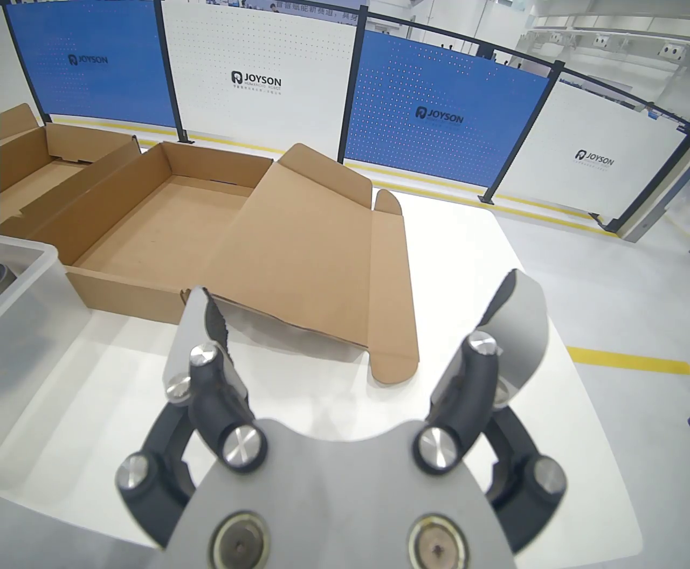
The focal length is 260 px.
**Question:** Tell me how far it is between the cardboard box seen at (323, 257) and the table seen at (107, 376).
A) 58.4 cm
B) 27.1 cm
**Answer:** B

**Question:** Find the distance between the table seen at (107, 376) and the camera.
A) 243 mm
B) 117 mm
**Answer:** A

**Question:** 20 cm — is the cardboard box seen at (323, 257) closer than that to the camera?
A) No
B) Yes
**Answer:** A

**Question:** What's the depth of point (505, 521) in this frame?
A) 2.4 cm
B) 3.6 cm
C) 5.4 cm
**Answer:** C

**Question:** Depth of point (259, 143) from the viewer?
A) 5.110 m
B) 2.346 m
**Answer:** B

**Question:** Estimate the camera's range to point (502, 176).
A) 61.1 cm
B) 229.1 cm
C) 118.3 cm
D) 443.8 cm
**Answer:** B

